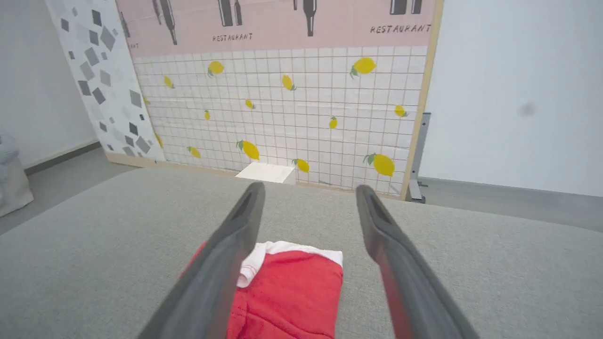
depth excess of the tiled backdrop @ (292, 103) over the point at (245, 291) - 68.2 centimeters
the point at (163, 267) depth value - 30.1 centimeters
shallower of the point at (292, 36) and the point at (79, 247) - The point at (79, 247)
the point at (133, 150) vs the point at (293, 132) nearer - The point at (293, 132)
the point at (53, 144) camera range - 151.9 centimeters
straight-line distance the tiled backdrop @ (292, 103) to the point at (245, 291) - 77.7 centimeters
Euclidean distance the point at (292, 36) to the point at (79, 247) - 79.7 centimeters
